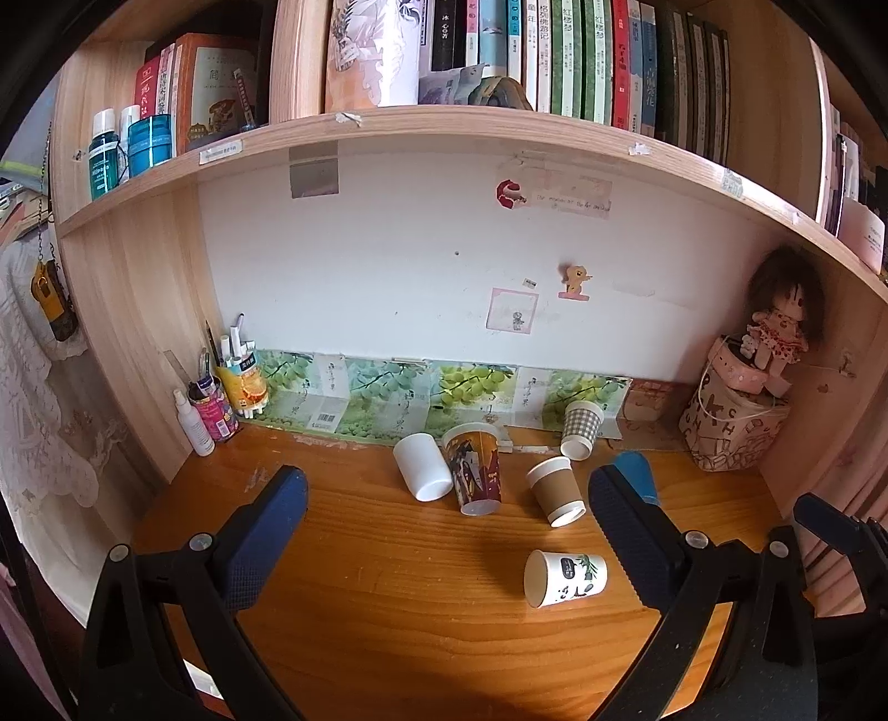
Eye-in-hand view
Reply with right or left: which side of the white spray bottle is the checked cup at (580, 430) on in the image? right
Compared to the orange-printed holder at (243, 388), is the checked cup at (580, 430) more to the left or to the right in this photo? right
Destination is the brown sleeved paper cup at (555, 490). Moving the grape-patterned strip there: closer to the camera or farther from the camera? closer
The white spray bottle is where the grape-patterned strip has to end up. Which way does it move, left or right? left
